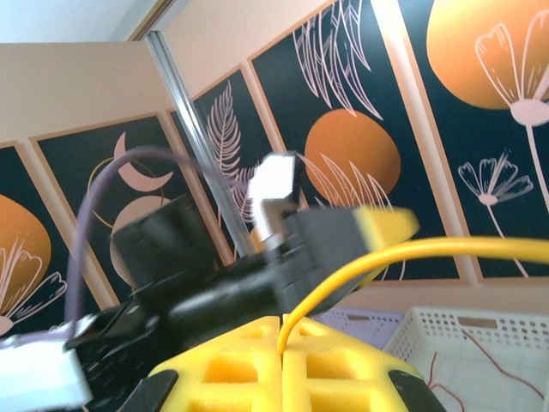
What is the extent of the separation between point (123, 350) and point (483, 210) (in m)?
0.638

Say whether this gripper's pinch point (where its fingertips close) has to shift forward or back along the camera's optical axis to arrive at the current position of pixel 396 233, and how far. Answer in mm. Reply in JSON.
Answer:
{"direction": "forward", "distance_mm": 105}

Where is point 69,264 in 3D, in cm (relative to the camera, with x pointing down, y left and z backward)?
(12.0, 44.4, -73.0)

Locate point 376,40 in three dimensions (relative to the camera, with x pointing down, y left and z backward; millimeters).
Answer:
(-315, -190, -627)

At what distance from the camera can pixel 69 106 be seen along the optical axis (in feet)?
2.548

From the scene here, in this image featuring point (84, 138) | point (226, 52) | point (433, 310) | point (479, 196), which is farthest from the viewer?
point (226, 52)

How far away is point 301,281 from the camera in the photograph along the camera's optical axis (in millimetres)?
218

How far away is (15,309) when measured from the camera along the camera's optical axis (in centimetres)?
65.2

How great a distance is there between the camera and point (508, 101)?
54.3 cm

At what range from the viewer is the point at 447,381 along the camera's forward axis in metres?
0.611

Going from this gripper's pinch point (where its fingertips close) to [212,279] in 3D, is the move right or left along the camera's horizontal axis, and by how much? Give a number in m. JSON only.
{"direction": "left", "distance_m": 0.052}

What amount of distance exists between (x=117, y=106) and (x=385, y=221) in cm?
85.4

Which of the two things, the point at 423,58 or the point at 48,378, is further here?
the point at 423,58

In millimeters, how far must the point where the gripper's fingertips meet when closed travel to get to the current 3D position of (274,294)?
161

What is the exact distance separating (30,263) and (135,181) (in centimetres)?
29.4

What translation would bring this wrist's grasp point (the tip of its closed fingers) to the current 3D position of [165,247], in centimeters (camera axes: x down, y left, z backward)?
(-0.6, 8.4, -16.4)

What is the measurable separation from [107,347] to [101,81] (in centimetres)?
78.2

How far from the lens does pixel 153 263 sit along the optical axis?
260mm

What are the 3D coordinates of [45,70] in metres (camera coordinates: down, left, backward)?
(-0.311, 0.514, -0.752)

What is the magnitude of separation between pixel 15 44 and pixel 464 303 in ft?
3.637

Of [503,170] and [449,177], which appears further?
[449,177]

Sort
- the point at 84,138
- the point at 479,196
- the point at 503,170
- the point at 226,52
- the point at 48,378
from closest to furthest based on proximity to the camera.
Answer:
the point at 48,378, the point at 503,170, the point at 479,196, the point at 84,138, the point at 226,52

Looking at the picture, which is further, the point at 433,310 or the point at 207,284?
the point at 433,310

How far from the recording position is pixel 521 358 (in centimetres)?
59.5

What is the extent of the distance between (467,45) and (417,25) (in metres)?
0.090

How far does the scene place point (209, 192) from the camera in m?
1.022

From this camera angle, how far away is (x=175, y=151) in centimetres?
96.1
